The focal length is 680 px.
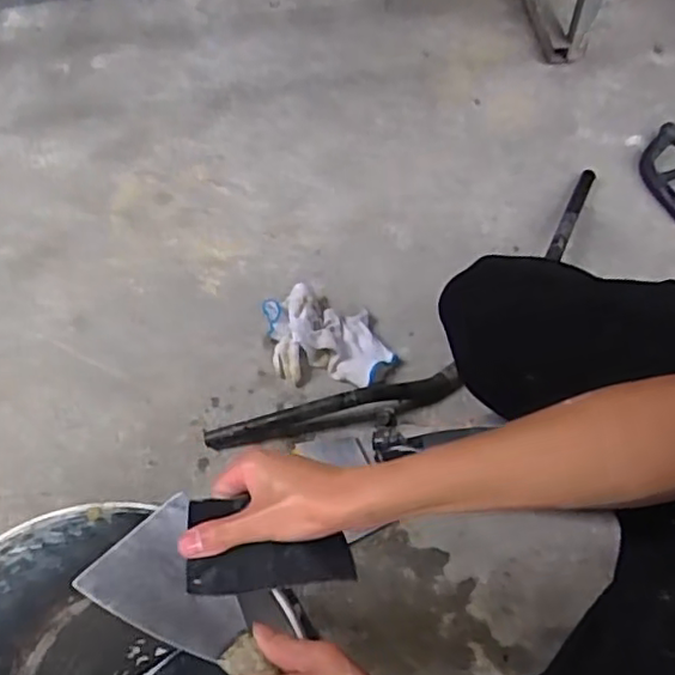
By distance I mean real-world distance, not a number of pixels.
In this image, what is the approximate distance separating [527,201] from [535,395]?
51.1 centimetres

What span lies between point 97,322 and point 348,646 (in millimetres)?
558

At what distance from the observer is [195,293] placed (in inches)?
39.74

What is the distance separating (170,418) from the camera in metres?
0.908

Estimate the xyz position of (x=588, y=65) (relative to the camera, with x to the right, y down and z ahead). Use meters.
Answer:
(0.433, -0.471, 1.193)

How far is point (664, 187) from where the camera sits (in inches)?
41.75

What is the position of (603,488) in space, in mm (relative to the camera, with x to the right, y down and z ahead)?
(170, 97, 439)

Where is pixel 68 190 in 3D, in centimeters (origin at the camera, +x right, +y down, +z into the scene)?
(-43.8, -23.9, 110.6)

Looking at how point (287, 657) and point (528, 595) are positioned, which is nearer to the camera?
point (287, 657)

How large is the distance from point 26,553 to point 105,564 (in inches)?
3.83

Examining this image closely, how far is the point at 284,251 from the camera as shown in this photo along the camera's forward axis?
3.381 ft

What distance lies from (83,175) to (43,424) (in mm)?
440

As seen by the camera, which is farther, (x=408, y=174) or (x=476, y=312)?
(x=408, y=174)

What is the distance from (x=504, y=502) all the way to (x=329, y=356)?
491 millimetres

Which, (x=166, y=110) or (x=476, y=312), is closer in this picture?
(x=476, y=312)

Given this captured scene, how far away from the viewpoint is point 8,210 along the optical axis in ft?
3.594

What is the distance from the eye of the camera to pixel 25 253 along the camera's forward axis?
1047 mm

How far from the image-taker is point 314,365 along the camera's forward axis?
0.939 metres

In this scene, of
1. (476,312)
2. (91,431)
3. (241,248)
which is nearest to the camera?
(476,312)

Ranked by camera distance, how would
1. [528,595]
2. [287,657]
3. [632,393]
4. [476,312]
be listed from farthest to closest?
[528,595] → [476,312] → [632,393] → [287,657]

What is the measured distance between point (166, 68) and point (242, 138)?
0.218 m

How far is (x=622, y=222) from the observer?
1038mm

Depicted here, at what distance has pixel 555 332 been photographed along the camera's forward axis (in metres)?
0.650
